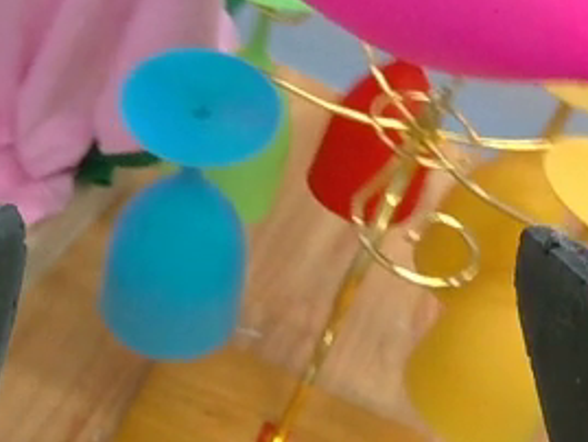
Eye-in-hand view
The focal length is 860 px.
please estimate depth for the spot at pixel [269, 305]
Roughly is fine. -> 756 mm.
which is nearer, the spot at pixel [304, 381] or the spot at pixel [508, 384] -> The spot at pixel [508, 384].
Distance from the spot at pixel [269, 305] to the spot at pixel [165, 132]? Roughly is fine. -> 397 mm.
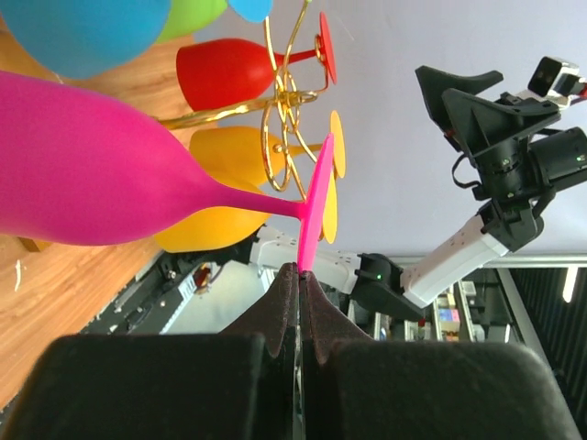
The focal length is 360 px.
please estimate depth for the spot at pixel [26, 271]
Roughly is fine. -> 404 mm.
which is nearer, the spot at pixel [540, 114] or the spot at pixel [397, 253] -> The spot at pixel [540, 114].
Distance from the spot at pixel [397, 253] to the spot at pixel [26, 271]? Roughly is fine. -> 808 mm.
